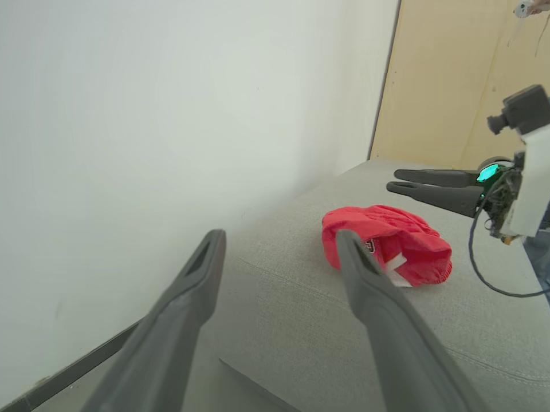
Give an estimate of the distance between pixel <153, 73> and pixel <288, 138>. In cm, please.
53.1 centimetres
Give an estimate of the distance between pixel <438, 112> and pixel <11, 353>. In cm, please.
196.8 centimetres
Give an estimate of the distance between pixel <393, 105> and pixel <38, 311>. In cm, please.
185.2 centimetres
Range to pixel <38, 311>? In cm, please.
49.2 centimetres
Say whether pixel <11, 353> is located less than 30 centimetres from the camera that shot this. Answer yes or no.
no
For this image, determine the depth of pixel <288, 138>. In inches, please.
40.0 inches
